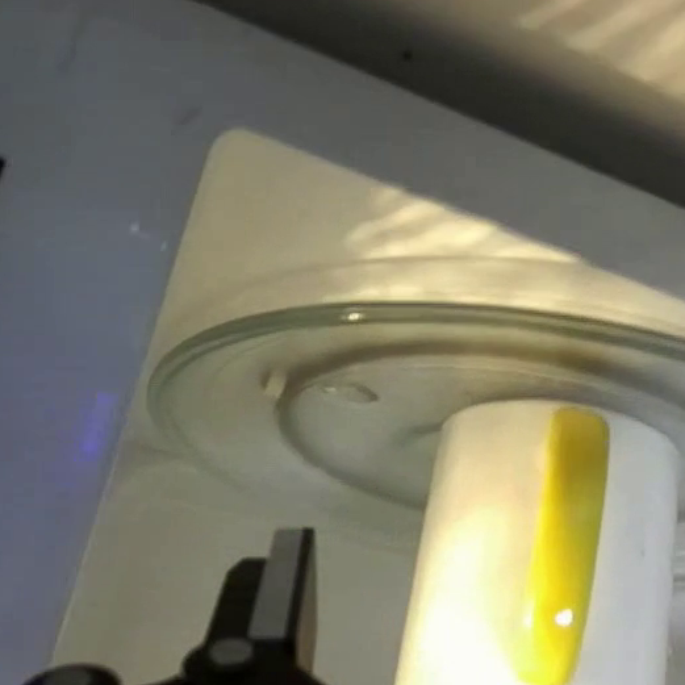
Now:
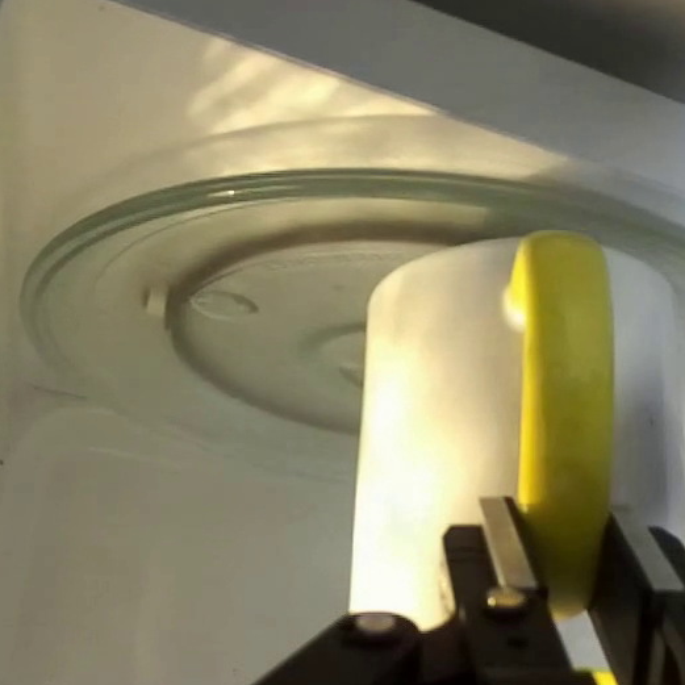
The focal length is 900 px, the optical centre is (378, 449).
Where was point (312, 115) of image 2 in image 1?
[462, 252]
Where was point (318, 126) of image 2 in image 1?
[466, 261]
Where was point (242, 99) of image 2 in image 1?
[400, 234]
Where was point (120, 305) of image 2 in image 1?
[240, 387]
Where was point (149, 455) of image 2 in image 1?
[231, 514]
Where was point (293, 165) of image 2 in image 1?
[436, 291]
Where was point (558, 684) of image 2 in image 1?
on the gripper
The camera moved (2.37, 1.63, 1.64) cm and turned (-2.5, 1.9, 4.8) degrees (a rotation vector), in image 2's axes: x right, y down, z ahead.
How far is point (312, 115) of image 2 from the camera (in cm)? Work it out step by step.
In image 1: (462, 252)
Lens distortion: small
Without the rotation = (462, 252) rotated by (2.5, -1.9, -4.8) degrees = (414, 206)
Parallax in x = 414 - 312 = 102 px
Pixels from centre = 414 - 378 = 36 px
Depth = (focal length * move right - pixels from centre * move ahead) / parallax = (900 * 2.37 - 36 * 1.64) / 102 = (2133 - 59.04) / 102 = 2073.96 / 102 = 20.3 cm
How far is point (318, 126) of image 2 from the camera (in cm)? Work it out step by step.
In image 1: (466, 261)
Lens distortion: small
Without the rotation = (466, 261) rotated by (2.5, -1.9, -4.8) degrees = (419, 215)
Parallax in x = 419 - 318 = 101 px
Pixels from centre = 419 - 378 = 41 px
Depth = (focal length * move right - pixels from centre * move ahead) / parallax = (900 * 2.37 - 41 * 1.64) / 101 = (2133 - 67.24) / 101 = 2065.76 / 101 = 20.5 cm
